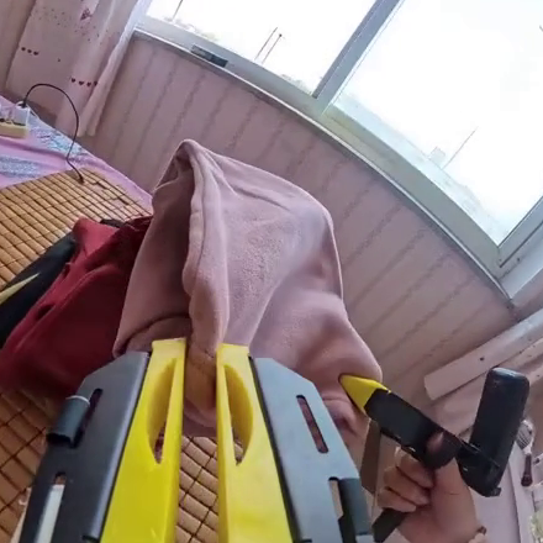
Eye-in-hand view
Q1. Estimate how far from the lens the surface at 322,141 is.
A: 6ft
B: 3ft
C: 12ft
D: 1ft
A1. A

Q2. camera to the surface at 205,61 distance pls
A: 11ft
B: 6ft
C: 2ft
D: 3ft
A2. B

Q3. i need the depth for the surface at 267,73
A: 48ft
B: 12ft
C: 24ft
D: 6ft
A3. D

Q4. Please estimate how far the surface at 205,61 lies from the surface at 322,141.
A: 4ft
B: 3ft
A4. B

Q5. Could you tell me how far apart the surface at 114,101 and the surface at 267,73 really are?
A: 9ft
B: 3ft
C: 5ft
D: 16ft
A5. B

Q6. Distance between the surface at 386,227 and the surface at 204,125 please
A: 6ft
B: 2ft
C: 4ft
D: 10ft
A6. C

